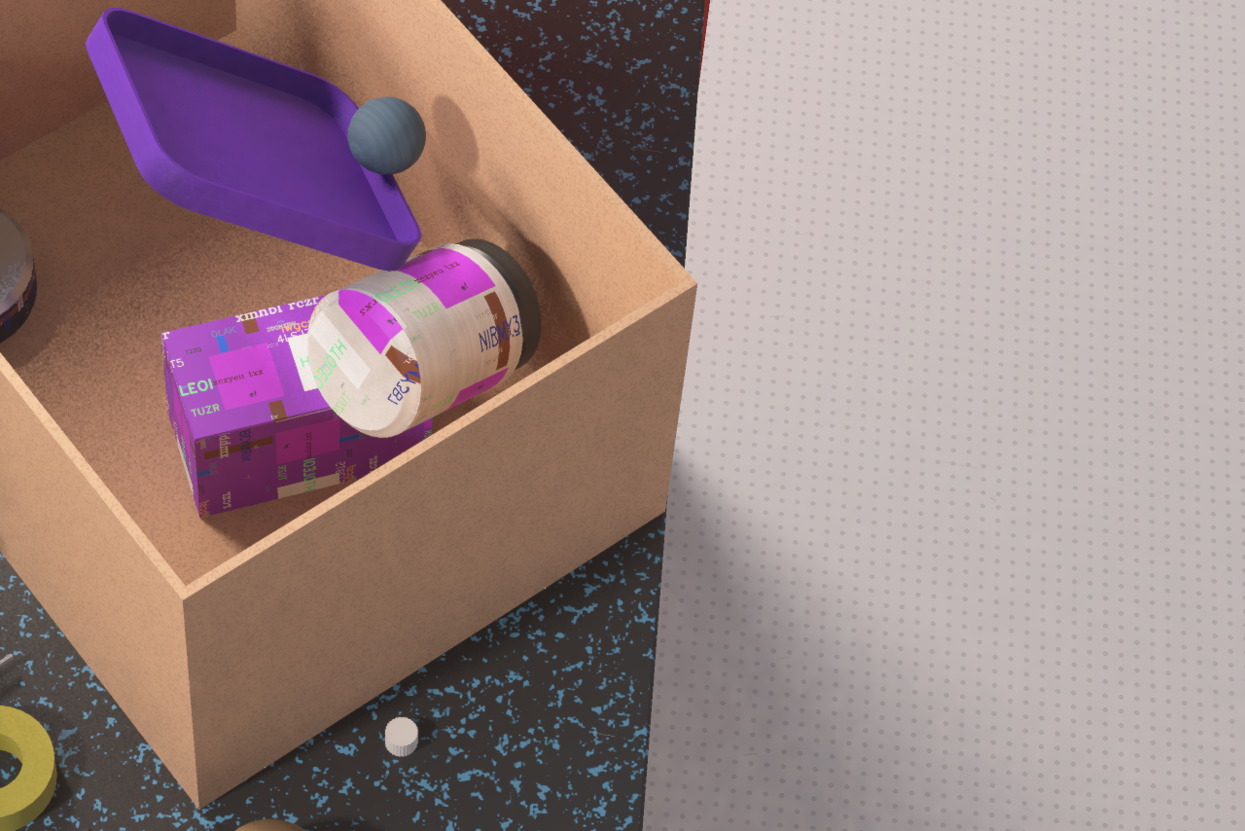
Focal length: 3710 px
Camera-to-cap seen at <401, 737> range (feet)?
6.2
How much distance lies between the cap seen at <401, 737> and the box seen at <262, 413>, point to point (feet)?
0.6
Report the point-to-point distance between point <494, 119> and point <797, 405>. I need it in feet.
3.5
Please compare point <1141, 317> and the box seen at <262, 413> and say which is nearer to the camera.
box seen at <262, 413>
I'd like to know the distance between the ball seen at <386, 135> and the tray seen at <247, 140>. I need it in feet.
0.2
